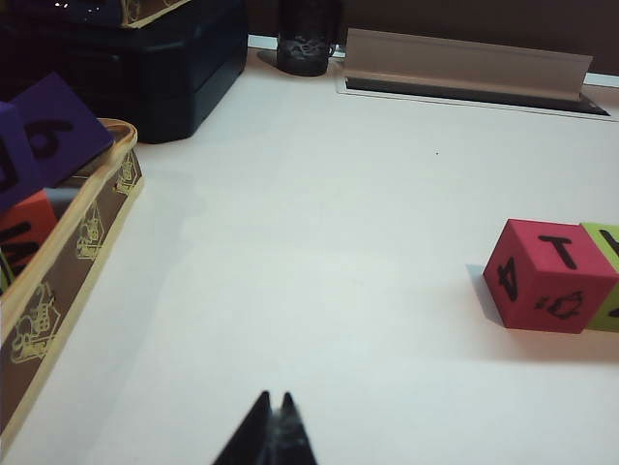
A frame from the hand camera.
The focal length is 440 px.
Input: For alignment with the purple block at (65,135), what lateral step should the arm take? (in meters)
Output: About 0.149 m to the left, I think.
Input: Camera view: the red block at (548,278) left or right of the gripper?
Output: Right, judging by the image.
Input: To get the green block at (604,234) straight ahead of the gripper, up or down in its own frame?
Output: The gripper should go down.
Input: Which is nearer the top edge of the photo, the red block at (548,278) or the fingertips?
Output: The red block at (548,278) is closer to the top edge than the fingertips.
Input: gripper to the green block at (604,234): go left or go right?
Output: My answer: right.
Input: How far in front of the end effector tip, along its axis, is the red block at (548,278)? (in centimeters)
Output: Approximately 14.7 cm.
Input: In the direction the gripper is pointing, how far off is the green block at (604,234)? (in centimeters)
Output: 18.8 cm or so.
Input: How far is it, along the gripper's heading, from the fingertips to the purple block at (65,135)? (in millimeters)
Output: I'd say 202 mm.
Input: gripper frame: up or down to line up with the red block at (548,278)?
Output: Move the gripper down.
